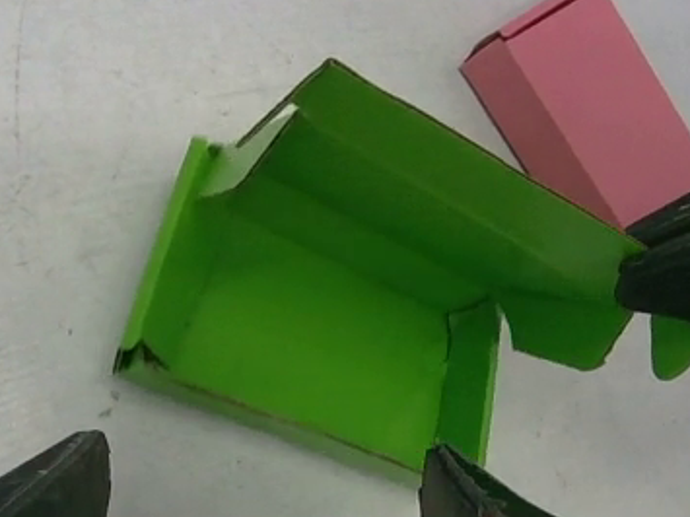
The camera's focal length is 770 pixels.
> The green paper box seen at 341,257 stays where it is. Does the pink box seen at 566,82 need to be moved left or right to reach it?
left
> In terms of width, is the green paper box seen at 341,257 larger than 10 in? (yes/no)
no
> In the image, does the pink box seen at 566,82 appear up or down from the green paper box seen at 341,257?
up
